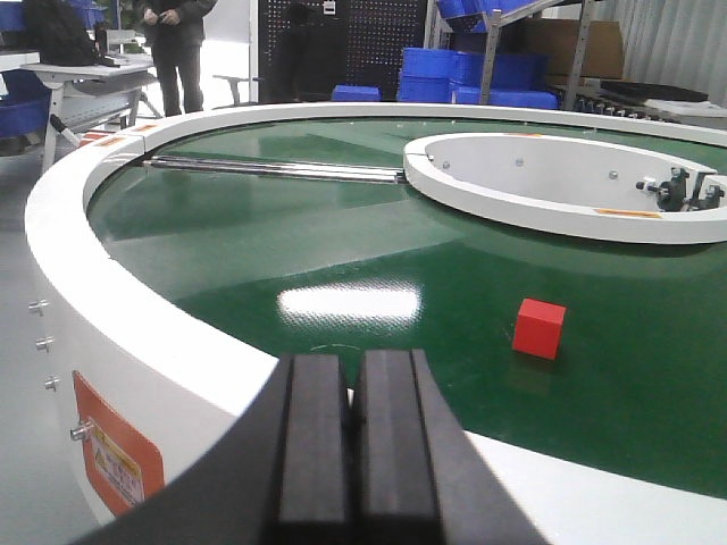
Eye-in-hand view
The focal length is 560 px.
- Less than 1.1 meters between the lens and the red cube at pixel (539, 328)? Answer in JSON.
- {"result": true}
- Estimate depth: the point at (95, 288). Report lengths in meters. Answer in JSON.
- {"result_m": 0.459}
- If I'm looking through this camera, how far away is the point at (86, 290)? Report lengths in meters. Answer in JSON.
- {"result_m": 0.456}
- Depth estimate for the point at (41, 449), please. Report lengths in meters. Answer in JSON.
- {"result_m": 1.480}
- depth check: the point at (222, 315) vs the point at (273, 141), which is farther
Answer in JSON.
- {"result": "point at (273, 141)"}
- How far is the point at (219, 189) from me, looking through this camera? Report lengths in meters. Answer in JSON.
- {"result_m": 0.896}
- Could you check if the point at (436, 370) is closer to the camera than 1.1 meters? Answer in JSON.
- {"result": true}
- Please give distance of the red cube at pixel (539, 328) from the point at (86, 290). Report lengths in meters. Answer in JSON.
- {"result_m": 0.370}
